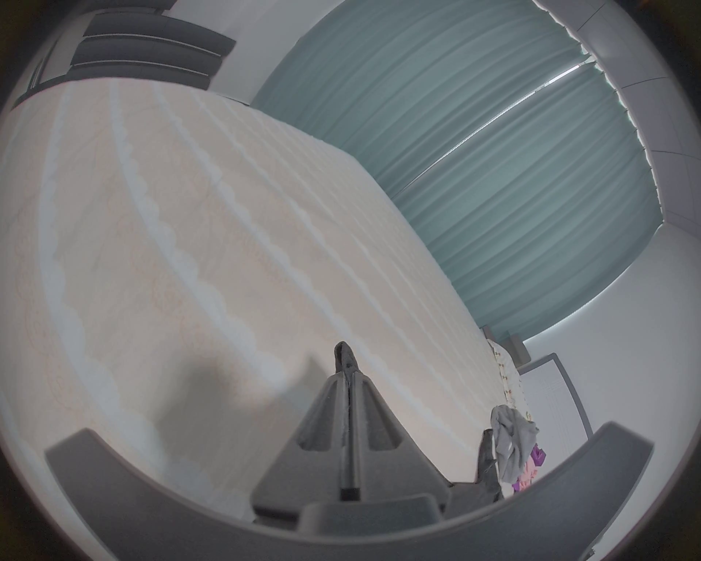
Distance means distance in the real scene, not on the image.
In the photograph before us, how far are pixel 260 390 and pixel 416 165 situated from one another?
1.428 m

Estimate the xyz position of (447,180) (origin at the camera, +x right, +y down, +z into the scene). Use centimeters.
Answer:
(65.7, -67.7, 109.7)

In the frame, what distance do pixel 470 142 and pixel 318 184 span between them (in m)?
1.267

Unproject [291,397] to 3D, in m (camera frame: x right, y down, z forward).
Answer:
(-0.037, 0.074, 0.105)

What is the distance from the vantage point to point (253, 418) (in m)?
0.082

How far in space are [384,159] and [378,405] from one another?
1.451 meters

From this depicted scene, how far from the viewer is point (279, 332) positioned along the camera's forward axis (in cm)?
12.4

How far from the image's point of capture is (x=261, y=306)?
0.124 meters

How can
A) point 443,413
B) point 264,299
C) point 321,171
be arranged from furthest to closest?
1. point 321,171
2. point 443,413
3. point 264,299

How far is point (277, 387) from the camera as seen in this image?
102mm

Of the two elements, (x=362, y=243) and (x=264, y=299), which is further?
(x=362, y=243)

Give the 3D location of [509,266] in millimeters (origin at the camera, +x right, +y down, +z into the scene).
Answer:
(1200, -107, 1156)

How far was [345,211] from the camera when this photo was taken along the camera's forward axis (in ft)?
1.121

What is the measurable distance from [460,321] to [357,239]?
576 millimetres

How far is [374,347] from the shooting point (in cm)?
19.3

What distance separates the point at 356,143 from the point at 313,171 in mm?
1156

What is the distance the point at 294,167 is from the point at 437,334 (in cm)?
42.1

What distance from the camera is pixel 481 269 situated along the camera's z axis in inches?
49.21

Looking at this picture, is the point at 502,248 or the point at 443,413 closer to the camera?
the point at 443,413

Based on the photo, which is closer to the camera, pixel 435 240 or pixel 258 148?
pixel 258 148

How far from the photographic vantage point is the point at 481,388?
17.12 inches

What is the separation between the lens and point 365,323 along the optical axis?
20.3cm

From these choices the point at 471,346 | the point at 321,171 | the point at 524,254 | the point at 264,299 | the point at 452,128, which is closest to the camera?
the point at 264,299
